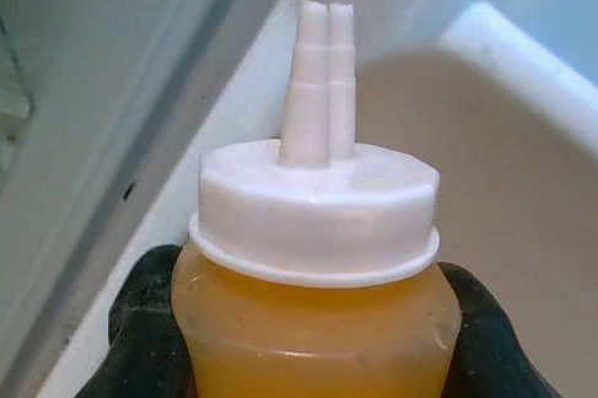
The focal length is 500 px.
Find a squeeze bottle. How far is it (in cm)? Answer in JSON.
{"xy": [316, 305], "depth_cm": 6.0}
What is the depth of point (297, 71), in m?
0.062
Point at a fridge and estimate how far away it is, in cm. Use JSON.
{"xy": [28, 173], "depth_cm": 27.2}
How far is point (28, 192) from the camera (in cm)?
27.1
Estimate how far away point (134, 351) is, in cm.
6.2
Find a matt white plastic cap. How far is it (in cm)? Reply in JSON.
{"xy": [312, 209], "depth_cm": 5.7}
